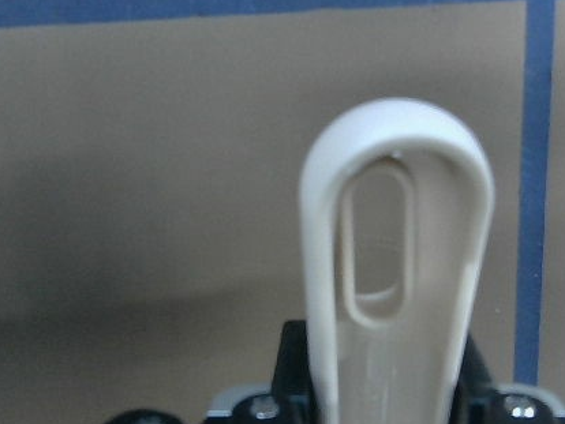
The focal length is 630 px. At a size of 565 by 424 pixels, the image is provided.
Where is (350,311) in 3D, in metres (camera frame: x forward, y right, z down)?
(0.144, 0.016, 0.023)

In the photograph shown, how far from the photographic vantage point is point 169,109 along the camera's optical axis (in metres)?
0.194

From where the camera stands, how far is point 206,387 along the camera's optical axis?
217 millimetres

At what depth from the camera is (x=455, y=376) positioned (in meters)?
0.133

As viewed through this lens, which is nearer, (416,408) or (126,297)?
(416,408)

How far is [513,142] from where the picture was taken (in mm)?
205

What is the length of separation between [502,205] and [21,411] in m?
0.174

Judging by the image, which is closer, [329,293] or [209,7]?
[329,293]

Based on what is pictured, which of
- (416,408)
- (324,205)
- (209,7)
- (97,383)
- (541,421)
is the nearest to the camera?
(541,421)

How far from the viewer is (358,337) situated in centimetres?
14.6

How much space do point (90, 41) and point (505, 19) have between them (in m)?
0.127

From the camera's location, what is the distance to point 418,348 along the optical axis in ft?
0.469

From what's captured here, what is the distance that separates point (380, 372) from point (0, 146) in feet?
0.423

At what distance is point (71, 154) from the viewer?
0.195 metres

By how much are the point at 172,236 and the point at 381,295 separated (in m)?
0.080

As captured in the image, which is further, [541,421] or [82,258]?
[82,258]

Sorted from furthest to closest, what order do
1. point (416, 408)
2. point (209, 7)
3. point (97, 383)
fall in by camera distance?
1. point (97, 383)
2. point (209, 7)
3. point (416, 408)

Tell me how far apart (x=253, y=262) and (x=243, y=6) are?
0.262 feet

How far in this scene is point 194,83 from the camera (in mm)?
192

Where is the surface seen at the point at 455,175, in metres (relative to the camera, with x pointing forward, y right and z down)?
(0.131, 0.036, -0.008)

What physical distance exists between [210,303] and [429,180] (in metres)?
0.099

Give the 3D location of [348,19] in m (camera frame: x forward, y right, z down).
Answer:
(0.191, 0.020, -0.059)

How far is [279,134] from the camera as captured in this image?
0.650 feet
